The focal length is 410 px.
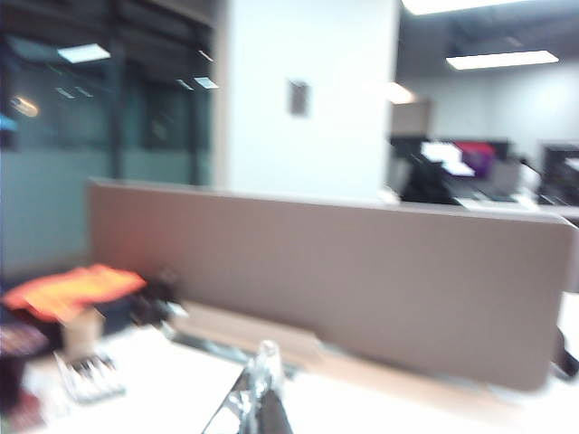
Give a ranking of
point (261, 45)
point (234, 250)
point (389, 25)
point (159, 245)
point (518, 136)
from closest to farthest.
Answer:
point (234, 250)
point (159, 245)
point (261, 45)
point (389, 25)
point (518, 136)

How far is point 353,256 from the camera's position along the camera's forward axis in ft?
2.62

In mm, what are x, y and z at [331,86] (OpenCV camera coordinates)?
(183, -641, 2041)

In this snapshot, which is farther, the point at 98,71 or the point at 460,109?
the point at 460,109

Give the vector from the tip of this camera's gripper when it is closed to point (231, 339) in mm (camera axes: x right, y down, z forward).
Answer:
(-134, 243, 834)

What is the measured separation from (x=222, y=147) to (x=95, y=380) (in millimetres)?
1349

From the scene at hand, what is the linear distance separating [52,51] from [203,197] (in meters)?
2.72

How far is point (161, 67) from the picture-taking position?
3.39 metres

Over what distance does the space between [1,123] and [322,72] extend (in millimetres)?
2234

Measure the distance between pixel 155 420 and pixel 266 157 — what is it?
146.1 cm

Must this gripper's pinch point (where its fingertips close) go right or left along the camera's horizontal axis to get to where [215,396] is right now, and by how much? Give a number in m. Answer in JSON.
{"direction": "left", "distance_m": 0.130}

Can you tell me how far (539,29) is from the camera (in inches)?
156.95

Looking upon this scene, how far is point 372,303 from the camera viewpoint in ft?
2.63

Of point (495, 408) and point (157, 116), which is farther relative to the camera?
point (157, 116)

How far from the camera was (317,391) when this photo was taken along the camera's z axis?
744mm

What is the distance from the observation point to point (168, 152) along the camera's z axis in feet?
11.58

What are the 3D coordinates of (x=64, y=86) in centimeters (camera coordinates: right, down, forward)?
(-166.5, -93.7, 299.2)

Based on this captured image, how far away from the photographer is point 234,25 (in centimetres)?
183.1

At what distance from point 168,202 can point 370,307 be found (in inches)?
21.18

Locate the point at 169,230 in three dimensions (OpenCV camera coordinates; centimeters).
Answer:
(-30.9, 3.6, 101.8)

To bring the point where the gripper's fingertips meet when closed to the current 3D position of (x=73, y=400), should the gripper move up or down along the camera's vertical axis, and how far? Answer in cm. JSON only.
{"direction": "down", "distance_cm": 25.7}

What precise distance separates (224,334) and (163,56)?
3049mm

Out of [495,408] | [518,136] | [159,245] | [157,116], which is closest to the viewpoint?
[495,408]

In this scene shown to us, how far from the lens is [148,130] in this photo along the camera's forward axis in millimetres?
3404

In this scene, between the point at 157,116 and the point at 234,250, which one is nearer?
the point at 234,250

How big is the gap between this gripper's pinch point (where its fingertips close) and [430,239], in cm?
67.3

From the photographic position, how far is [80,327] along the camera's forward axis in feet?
2.65
